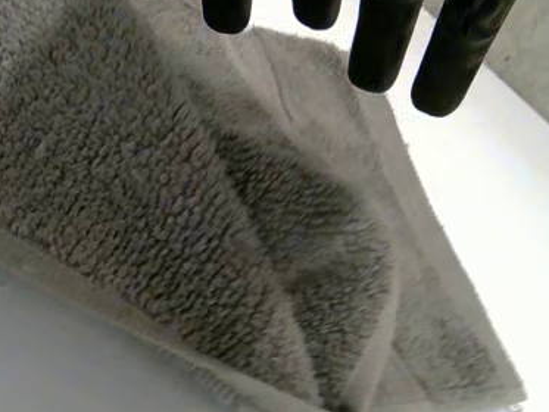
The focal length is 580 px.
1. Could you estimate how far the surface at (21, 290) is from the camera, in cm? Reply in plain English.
From where the picture was taken, the surface at (21, 290) is about 15.1 centimeters away.
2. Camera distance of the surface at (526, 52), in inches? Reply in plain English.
The z-distance from the camera to the surface at (526, 52) is 25.0 inches.
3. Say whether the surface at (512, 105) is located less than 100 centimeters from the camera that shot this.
yep
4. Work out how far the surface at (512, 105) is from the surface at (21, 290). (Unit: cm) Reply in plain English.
Measured point to point, the surface at (512, 105) and the surface at (21, 290) are 56.0 centimeters apart.
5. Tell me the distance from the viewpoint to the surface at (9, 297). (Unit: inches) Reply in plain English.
The z-distance from the camera to the surface at (9, 297) is 5.9 inches.
